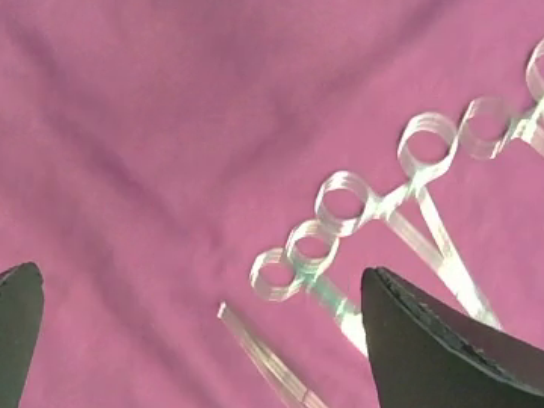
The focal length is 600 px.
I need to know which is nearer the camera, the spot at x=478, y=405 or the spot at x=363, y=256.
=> The spot at x=478, y=405.
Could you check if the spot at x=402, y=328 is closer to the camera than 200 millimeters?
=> Yes.
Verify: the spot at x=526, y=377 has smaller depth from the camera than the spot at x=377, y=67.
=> Yes.
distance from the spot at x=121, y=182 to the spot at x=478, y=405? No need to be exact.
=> 244 millimeters.
